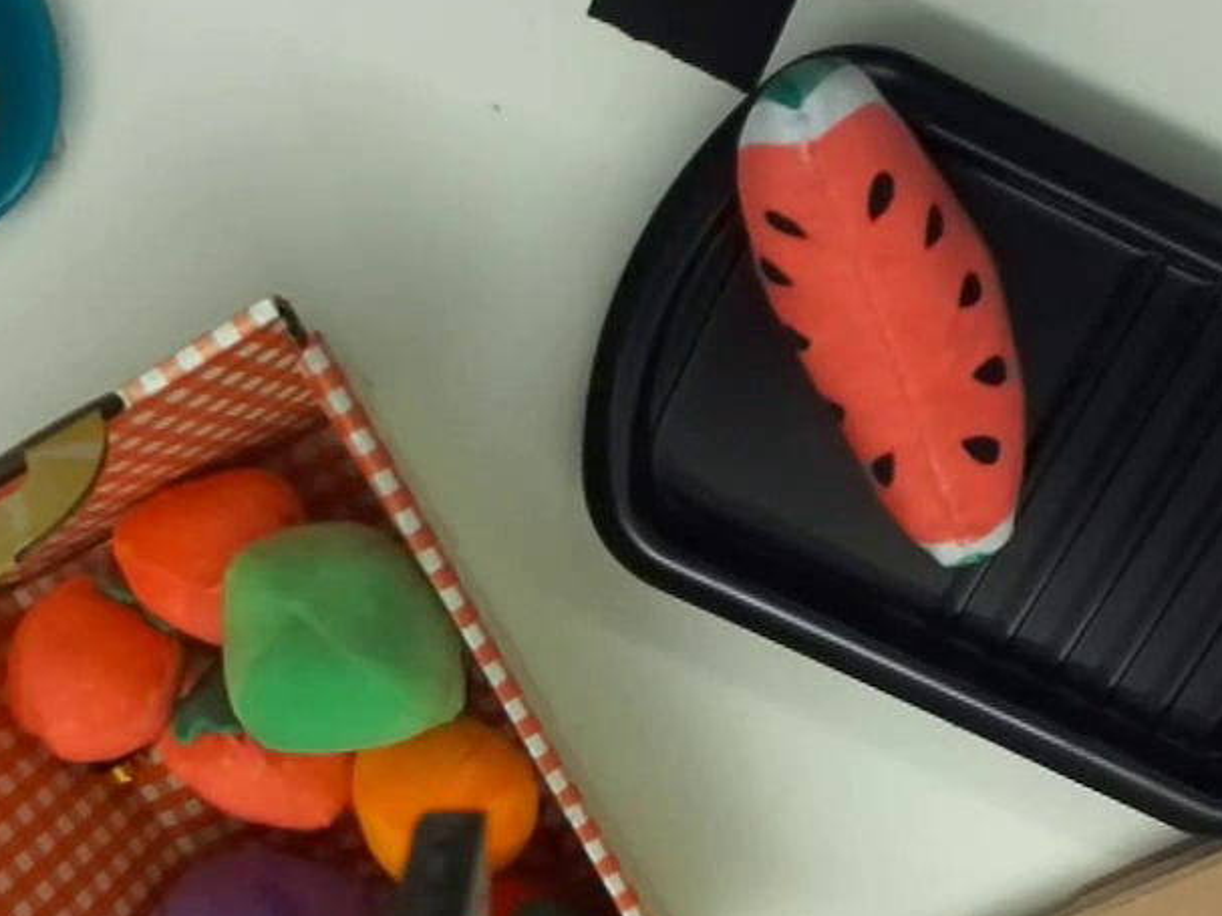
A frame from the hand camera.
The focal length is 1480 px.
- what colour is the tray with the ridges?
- it's black.
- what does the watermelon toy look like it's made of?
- it looks like soft, stuffed fabric.
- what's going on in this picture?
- a plush watermelon slice sits in a ridged tray on a pale surface, next to a checkered box holding several soft toy fruits or veggies.
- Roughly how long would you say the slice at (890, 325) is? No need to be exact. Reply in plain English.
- 13 cm end to end.
